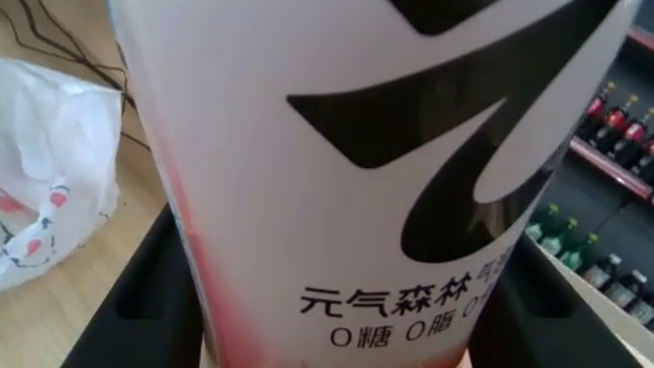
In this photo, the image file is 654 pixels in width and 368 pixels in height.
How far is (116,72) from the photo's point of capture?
650 millimetres

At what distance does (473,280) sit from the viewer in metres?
0.07

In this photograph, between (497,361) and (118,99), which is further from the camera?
(118,99)

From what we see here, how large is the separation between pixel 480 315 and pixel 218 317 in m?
0.05

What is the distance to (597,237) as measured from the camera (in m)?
1.83

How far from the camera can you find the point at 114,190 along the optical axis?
0.35 metres

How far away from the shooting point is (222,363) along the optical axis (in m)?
0.09

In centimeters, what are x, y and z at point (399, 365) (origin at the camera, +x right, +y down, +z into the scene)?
(1.2, 3.1, 8.1)

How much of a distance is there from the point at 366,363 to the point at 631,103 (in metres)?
1.96

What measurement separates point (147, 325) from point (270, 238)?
0.03 metres

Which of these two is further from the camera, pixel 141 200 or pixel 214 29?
pixel 141 200

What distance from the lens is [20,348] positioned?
249 mm

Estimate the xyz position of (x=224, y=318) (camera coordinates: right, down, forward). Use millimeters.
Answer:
(-17, 22, 75)

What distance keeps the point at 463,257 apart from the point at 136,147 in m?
0.52

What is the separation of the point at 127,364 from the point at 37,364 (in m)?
0.24

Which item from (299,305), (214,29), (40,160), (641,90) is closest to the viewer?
(214,29)

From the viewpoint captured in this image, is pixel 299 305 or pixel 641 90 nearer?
pixel 299 305

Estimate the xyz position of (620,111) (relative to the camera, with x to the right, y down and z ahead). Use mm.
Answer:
(1017, -250, 1705)

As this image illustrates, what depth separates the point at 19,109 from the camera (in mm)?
376

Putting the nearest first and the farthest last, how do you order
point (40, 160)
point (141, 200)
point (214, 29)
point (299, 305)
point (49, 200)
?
1. point (214, 29)
2. point (299, 305)
3. point (49, 200)
4. point (40, 160)
5. point (141, 200)

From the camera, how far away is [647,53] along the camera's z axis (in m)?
1.66

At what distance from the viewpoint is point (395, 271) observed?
0.07m
